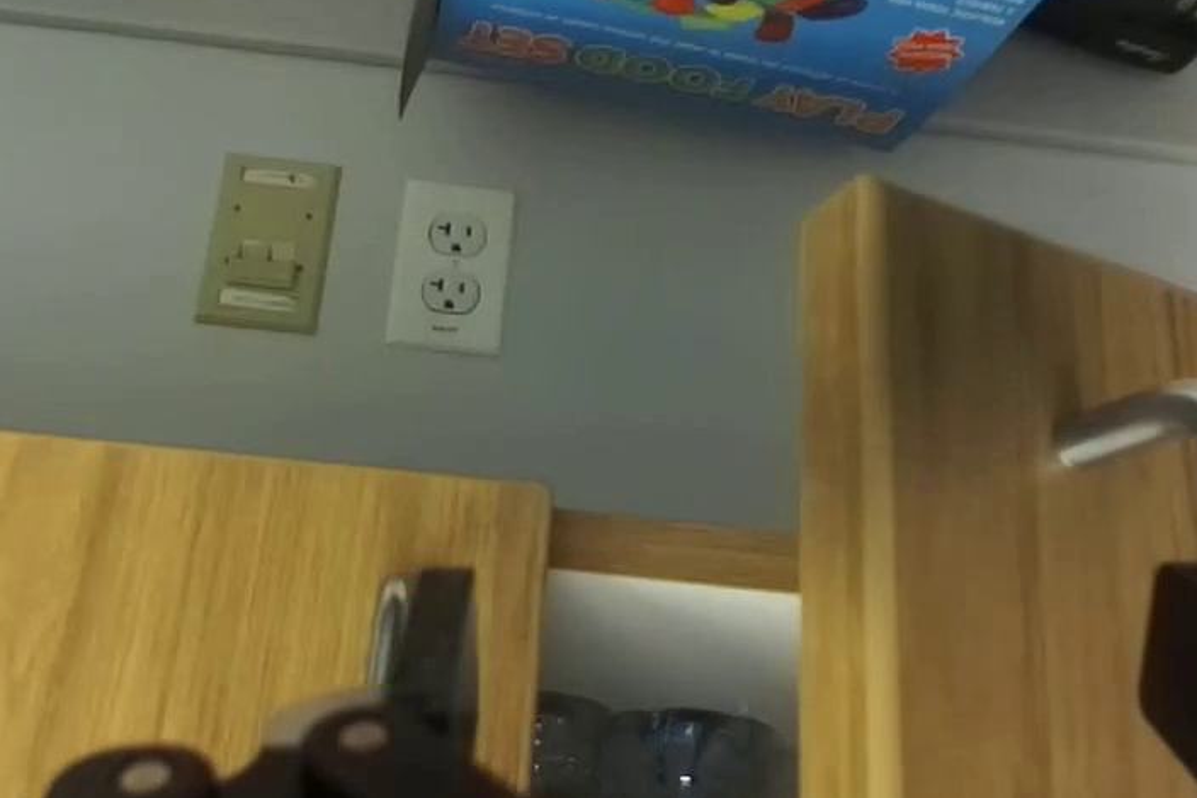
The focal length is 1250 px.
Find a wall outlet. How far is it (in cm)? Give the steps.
Pixel: (448, 271)
Opposite edges: (395, 261), (507, 274)
Apparent span = √((507 − 395)² + (274 − 261)²) = 113 px
True span ≈ 6.7 cm
Distance = focal length × true span / apparent span = 1250 × 6.7 / 113 = 74.1 cm
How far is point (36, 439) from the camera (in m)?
0.320
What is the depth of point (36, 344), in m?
0.716
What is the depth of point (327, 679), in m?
0.305
